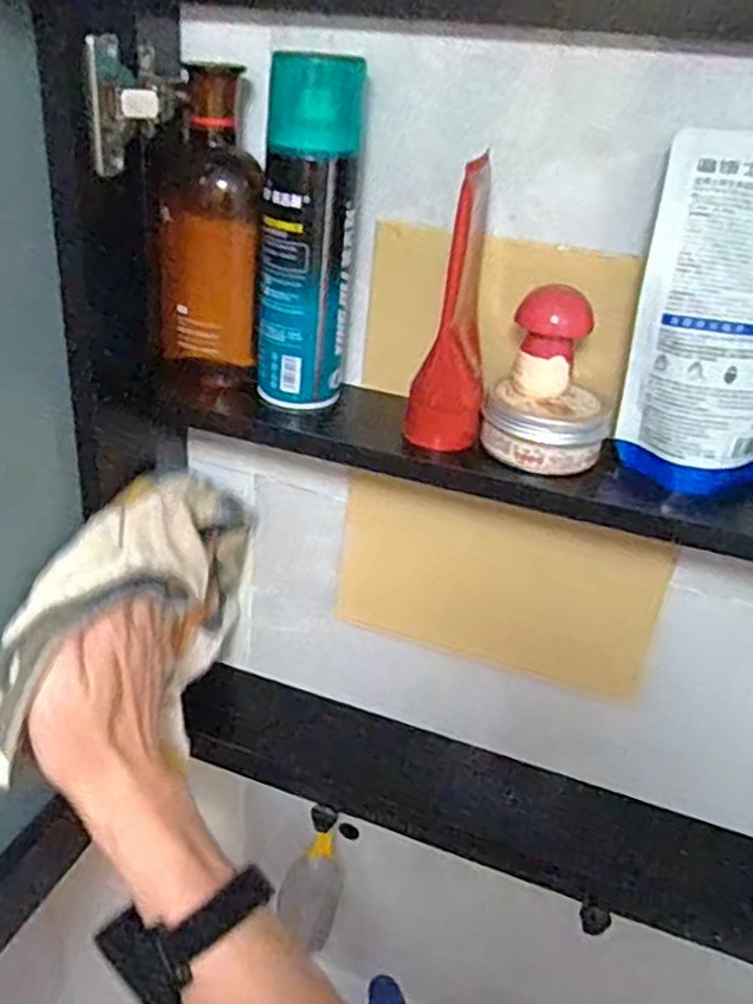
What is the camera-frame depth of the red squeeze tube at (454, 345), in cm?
43.4
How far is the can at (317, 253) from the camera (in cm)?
45.9
